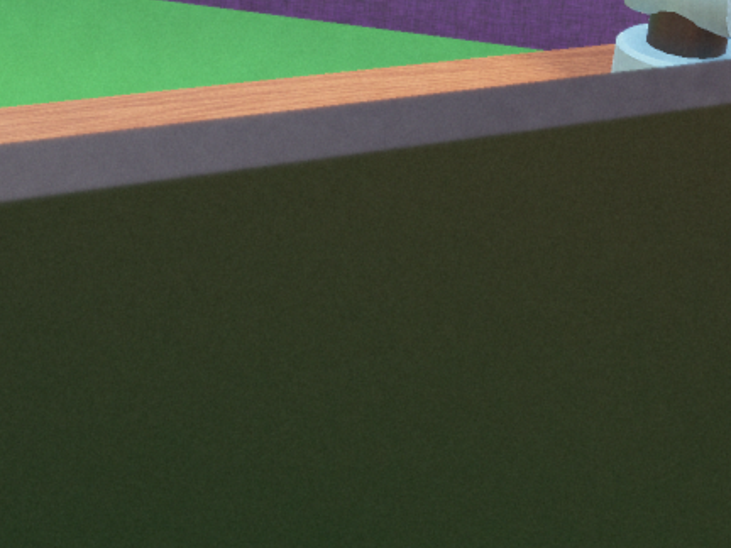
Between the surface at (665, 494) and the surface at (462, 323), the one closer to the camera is the surface at (462, 323).
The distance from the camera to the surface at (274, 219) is 9.6 inches.
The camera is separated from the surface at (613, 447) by 12.2 inches.
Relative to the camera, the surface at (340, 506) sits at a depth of 11.1 inches.
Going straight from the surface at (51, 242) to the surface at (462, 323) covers 3.2 inches.
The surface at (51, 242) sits 9.0 inches from the camera.
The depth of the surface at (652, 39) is 46.9 inches.
